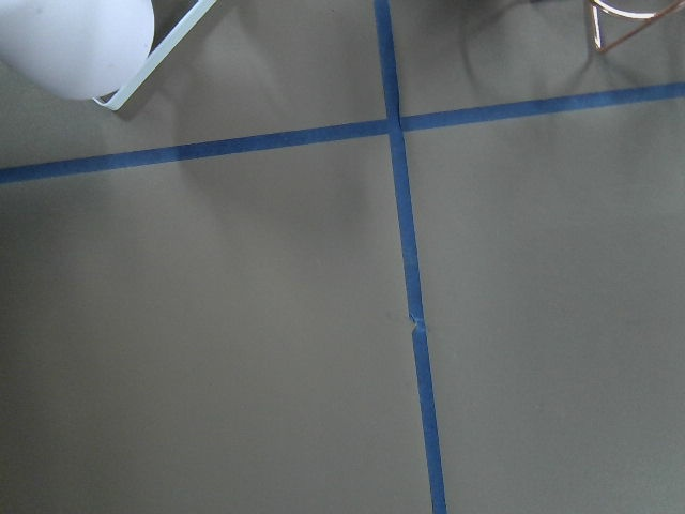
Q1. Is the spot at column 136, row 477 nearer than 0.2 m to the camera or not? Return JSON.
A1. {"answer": false}

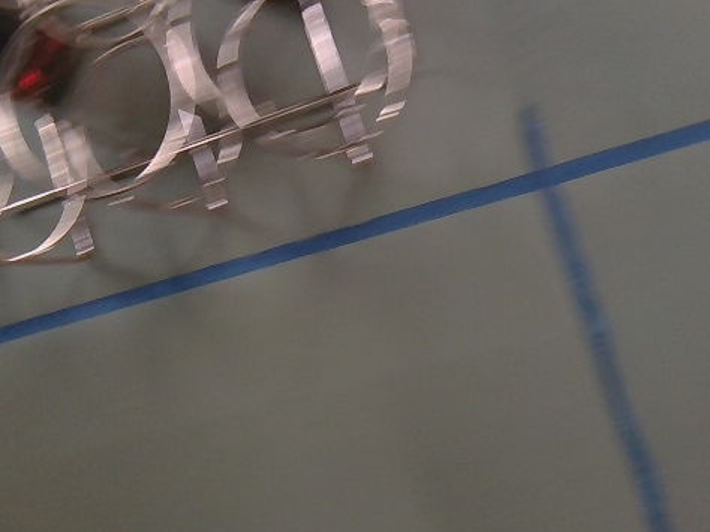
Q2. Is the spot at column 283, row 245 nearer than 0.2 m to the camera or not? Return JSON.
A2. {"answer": false}

